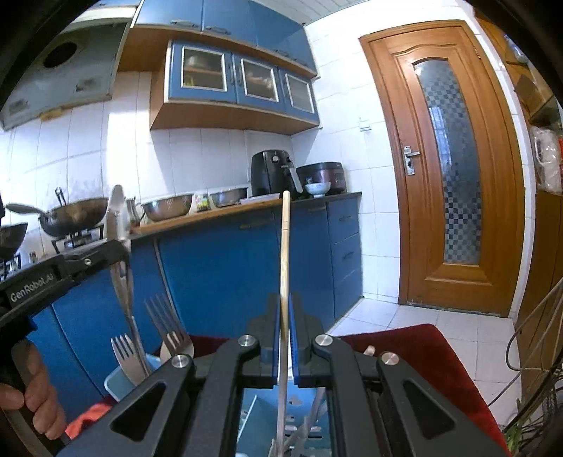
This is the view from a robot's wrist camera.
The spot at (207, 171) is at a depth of 1150 mm.
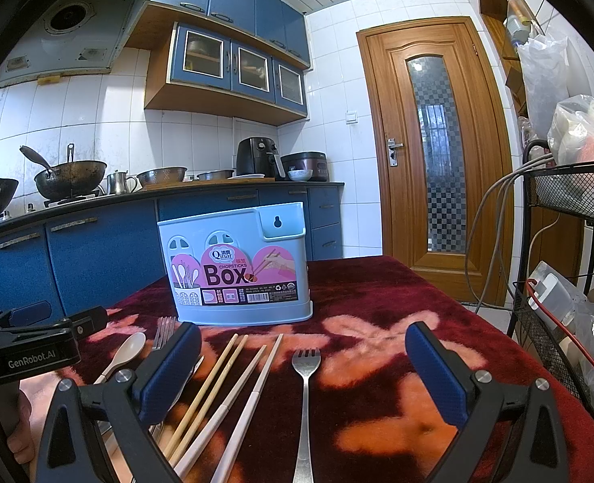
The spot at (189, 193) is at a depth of 789 mm.
